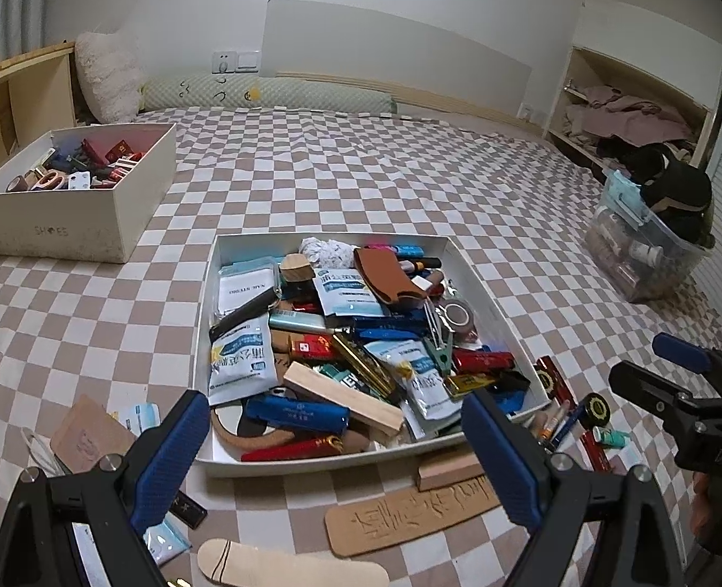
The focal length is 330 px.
range point (391, 526) to point (573, 280) (cm): 55
range to point (232, 385) (cm): 25
range to point (391, 526) (cm): 20
point (500, 135) camera depth (cm): 117
sensor-to-point (408, 266) distance (cm): 40
point (409, 122) depth (cm): 102
point (106, 102) distance from lens (cm): 59
viewer distance to point (573, 280) (cm): 54
